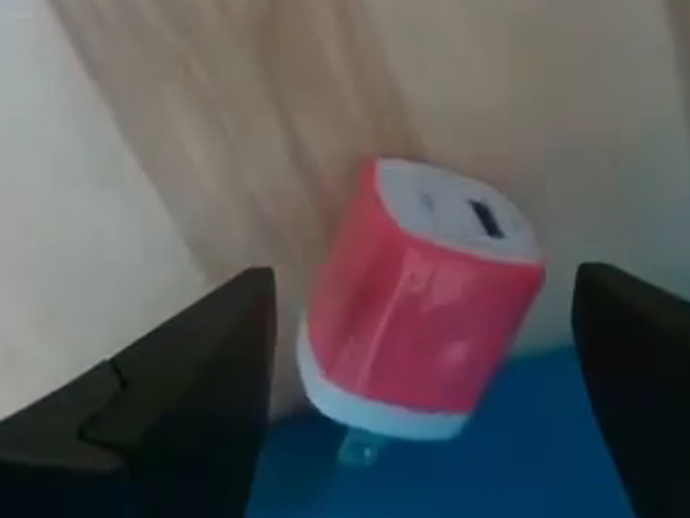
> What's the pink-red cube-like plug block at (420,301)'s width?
About 31mm.
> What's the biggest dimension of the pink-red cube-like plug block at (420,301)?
About 43mm.
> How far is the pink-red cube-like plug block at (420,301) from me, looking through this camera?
About 105mm.
